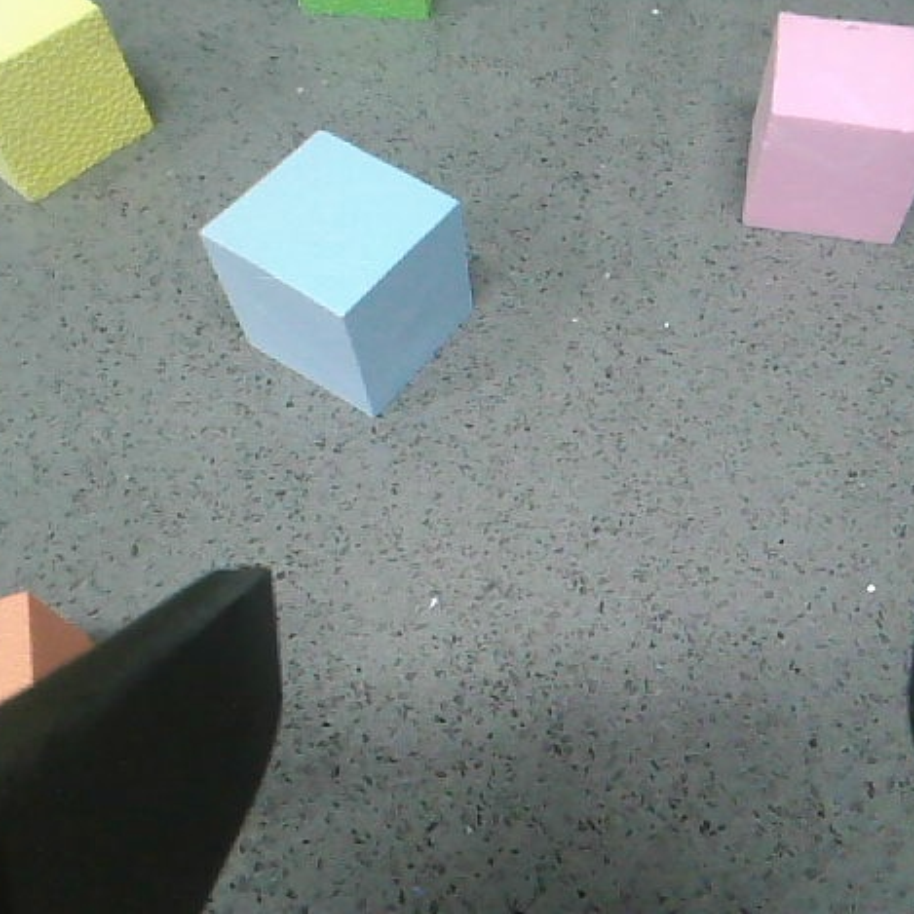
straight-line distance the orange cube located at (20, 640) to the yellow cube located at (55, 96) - 23.2 cm.
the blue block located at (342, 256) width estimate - 8.2 cm.
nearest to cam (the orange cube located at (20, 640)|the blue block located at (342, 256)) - The orange cube.
